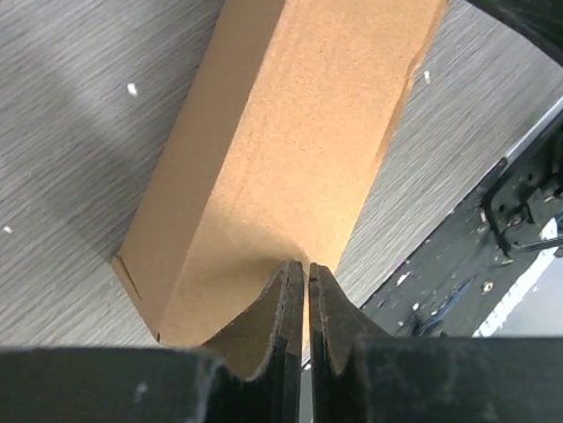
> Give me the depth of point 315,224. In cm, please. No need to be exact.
15 centimetres
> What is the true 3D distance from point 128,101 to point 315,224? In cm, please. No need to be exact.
11 centimetres
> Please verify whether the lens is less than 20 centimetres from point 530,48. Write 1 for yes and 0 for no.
0
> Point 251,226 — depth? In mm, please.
148 millimetres
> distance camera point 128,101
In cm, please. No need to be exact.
21 centimetres
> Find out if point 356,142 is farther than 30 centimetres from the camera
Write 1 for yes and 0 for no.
0
